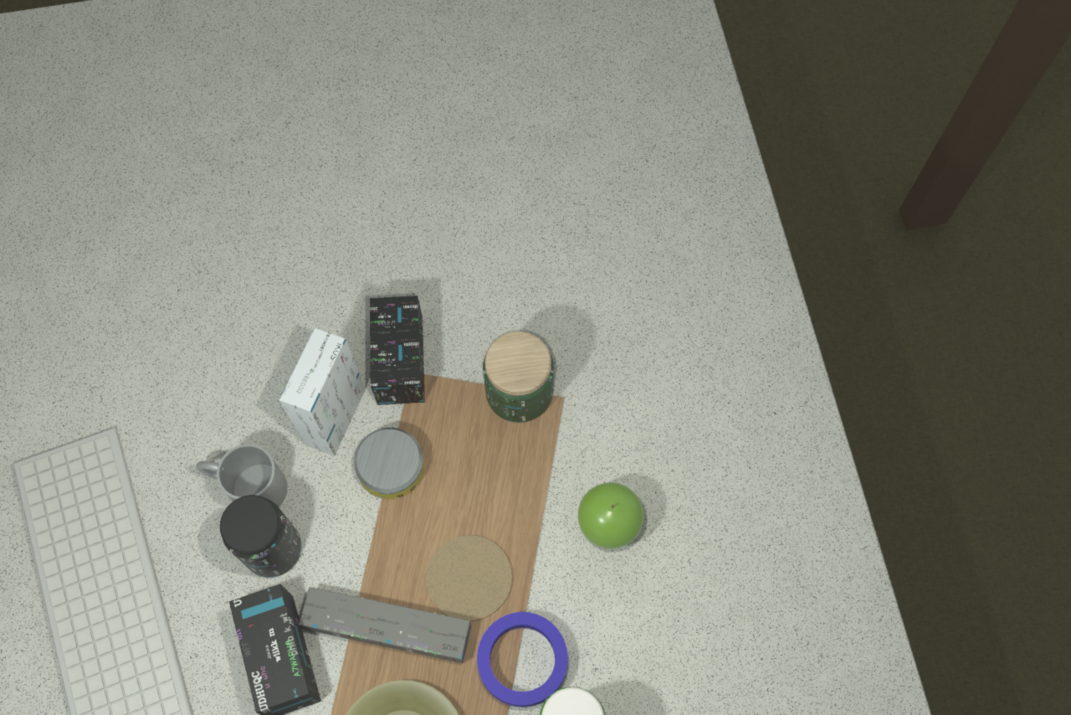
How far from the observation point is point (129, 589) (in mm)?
1382

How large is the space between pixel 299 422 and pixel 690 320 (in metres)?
0.53

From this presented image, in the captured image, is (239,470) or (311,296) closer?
(239,470)

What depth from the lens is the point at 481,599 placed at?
4.551 feet

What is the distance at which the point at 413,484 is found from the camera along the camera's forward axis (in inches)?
56.05

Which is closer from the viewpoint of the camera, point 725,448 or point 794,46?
point 725,448

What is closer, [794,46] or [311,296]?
[311,296]

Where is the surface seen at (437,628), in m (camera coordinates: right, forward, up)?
(-0.114, 1.344, -0.315)

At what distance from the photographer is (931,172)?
7.523 ft

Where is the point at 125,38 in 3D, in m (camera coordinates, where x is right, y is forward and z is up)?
(-0.608, 1.714, 0.472)

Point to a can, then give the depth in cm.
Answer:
[389,463], 142.0 cm

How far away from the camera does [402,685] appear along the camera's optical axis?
133.7cm

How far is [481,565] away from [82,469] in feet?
1.68

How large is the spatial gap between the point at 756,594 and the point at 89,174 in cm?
107.0

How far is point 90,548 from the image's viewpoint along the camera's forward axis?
140.2 cm

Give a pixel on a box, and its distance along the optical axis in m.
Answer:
(386,624), 1.346 m

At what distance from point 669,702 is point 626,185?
2.283ft

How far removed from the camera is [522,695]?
132.5cm

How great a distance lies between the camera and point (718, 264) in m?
1.57
